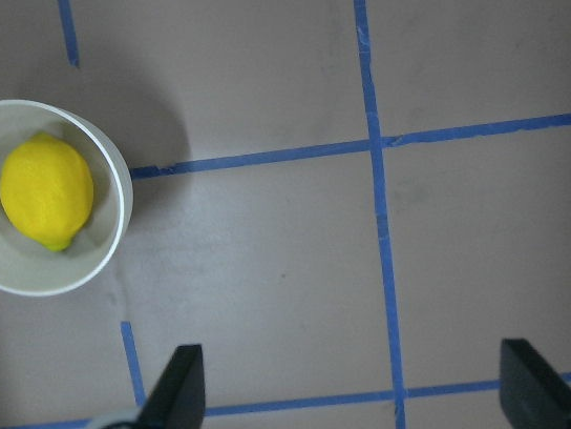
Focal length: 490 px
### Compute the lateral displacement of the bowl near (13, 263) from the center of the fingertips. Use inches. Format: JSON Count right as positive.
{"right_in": -10.3}

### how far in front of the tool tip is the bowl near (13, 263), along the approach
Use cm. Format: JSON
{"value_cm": 23.7}

